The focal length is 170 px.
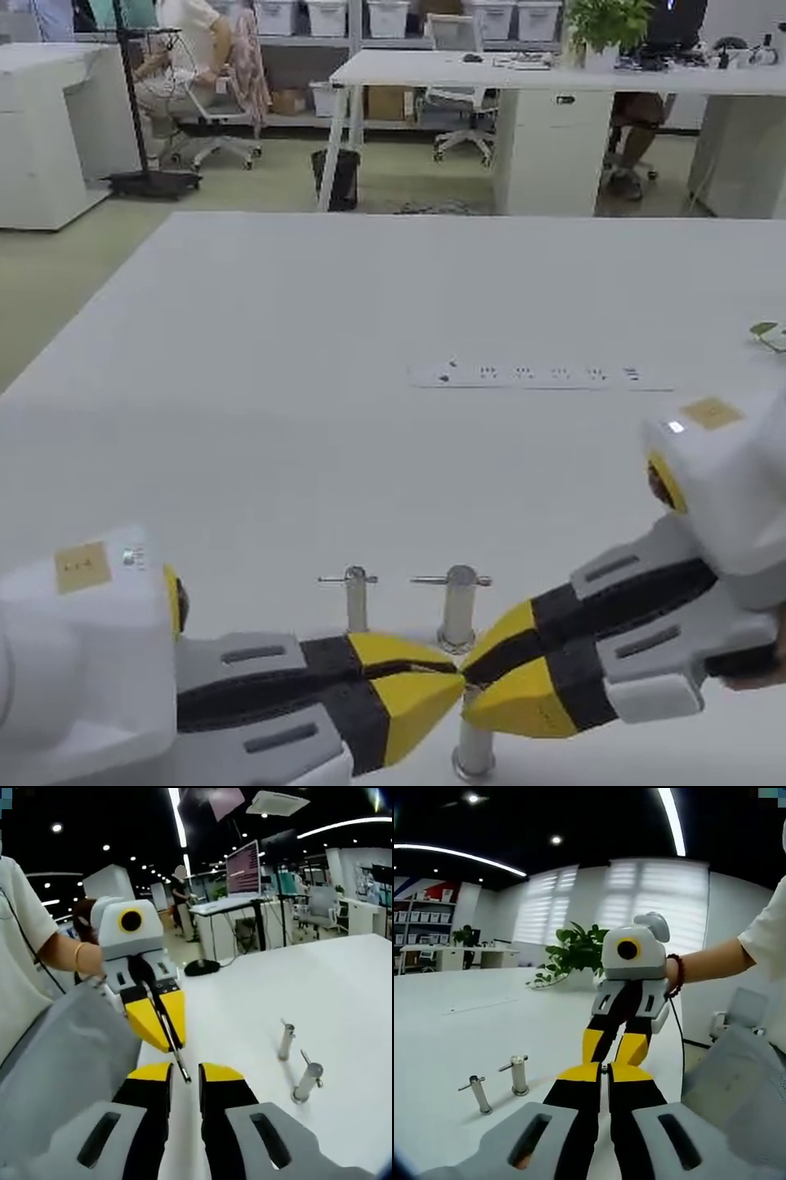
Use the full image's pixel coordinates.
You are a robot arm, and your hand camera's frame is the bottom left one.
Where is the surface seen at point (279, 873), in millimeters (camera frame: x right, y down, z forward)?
(909, -1160, 1397)

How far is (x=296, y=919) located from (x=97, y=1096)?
306.4cm

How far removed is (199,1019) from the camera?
340 mm

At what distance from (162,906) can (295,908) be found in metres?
4.22

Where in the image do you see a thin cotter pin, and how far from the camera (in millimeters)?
(168, 1033), 116 millimeters

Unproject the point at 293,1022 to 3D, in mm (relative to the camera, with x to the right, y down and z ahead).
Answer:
(175, 67, 269)

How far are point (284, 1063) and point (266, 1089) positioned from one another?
49 millimetres

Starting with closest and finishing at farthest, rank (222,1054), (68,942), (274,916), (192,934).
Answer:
(222,1054)
(68,942)
(274,916)
(192,934)

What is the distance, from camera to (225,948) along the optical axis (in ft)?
6.76

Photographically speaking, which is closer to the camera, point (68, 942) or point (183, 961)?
point (68, 942)

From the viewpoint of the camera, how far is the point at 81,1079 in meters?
0.19

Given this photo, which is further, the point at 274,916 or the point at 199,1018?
the point at 274,916

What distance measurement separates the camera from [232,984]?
429 mm

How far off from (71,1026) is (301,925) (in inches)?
132.46

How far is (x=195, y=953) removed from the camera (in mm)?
3021

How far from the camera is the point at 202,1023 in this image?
1.072ft

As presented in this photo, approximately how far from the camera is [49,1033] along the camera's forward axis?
17.9 centimetres

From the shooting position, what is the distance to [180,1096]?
0.20 m
